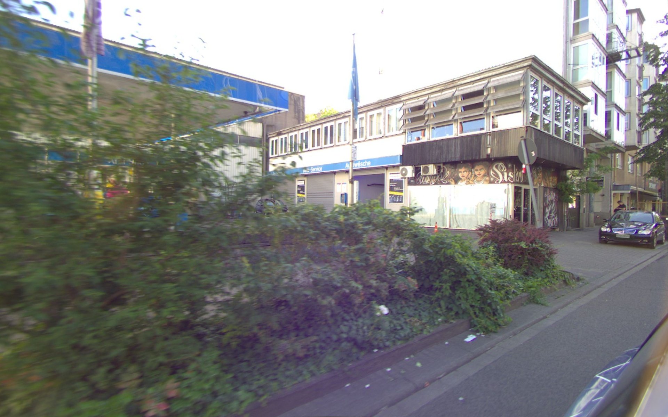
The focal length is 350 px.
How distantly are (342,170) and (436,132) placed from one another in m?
6.51

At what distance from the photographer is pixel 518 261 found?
6336 mm

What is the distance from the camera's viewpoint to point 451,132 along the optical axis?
674 inches

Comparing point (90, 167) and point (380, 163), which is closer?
point (90, 167)

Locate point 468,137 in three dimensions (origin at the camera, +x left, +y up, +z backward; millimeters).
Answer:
(-6513, 3044, -16167)

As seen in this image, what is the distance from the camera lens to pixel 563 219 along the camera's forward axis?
20043 mm

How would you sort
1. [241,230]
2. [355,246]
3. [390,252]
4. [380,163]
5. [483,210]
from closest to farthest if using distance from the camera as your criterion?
[241,230] < [355,246] < [390,252] < [483,210] < [380,163]

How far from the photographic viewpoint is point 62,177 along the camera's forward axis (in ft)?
9.05

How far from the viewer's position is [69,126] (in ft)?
8.41

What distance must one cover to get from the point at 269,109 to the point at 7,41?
149cm

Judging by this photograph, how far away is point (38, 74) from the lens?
2.02m

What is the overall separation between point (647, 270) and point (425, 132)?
13274mm

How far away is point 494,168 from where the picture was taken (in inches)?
655

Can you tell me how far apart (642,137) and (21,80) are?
133 ft

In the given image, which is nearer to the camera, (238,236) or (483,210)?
(238,236)

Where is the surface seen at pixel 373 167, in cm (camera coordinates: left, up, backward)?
(-272, 223, -2139)

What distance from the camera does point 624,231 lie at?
44.6ft

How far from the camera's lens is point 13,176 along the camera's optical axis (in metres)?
2.07

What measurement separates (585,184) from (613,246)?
8425mm

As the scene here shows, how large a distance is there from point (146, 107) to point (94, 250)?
1126 mm

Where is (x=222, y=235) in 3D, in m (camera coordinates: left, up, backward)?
(0.94, -0.26, -3.03)

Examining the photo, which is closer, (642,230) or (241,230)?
(241,230)

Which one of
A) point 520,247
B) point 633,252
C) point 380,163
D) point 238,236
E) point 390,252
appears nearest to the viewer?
point 238,236
